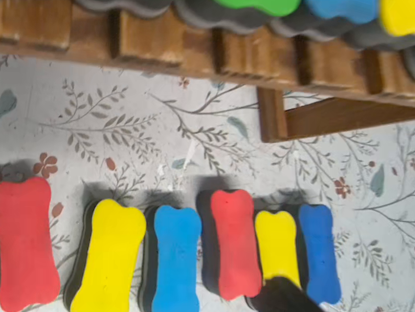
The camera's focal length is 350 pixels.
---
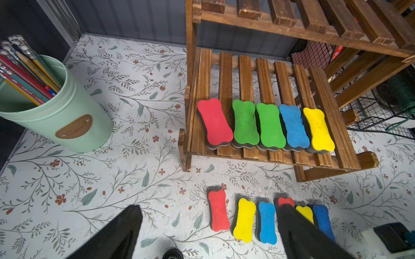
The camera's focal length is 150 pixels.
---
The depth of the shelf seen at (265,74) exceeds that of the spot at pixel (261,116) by 66mm.
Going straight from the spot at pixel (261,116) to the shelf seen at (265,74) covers 111mm.
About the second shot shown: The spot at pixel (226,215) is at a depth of 295mm.
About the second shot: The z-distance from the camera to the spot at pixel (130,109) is 387mm.
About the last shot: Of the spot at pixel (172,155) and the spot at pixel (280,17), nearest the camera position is the spot at pixel (280,17).
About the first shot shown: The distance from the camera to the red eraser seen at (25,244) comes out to 198mm.
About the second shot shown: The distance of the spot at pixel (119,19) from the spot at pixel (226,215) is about 628mm.
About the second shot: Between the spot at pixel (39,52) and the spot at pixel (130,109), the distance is 304mm.
